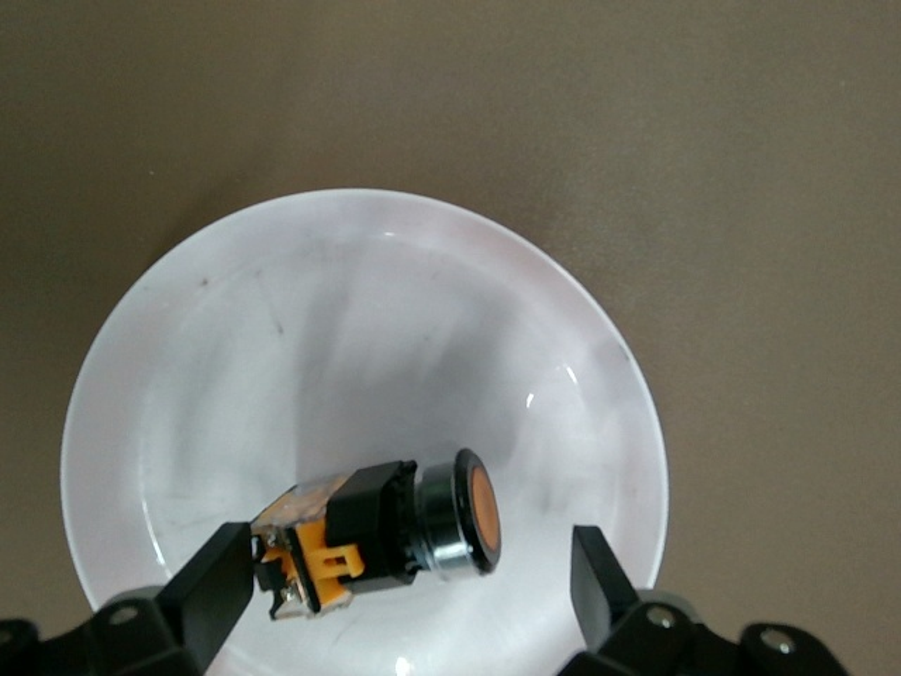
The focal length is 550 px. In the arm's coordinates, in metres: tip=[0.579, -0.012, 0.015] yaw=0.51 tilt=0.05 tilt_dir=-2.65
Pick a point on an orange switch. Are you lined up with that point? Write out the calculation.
Orange switch: pixel (387, 526)
Going straight down, the gripper lands at: (418, 538)
Error right in the picture ~ -0.007 m
Error up in the picture ~ 0.010 m
Picture right, in the arm's axes = (cos(yaw), sin(yaw)) = (cos(0.51), sin(0.51)) = (0.873, 0.488)
Picture up, in the arm's axes = (-sin(yaw), cos(yaw)) = (-0.488, 0.873)
Move = error right * picture right + error up * picture up = -0.007 * (0.873, 0.488) + 0.010 * (-0.488, 0.873) = (-0.011, 0.005) m
Goal = tip + move = (0.579, -0.012) + (-0.011, 0.005) = (0.568, -0.007) m
Length of the move = sqrt((-0.011)**2 + 0.005**2) = 0.012 m
Lined up (within 0.02 m)? 0.012 < 0.02, so yes
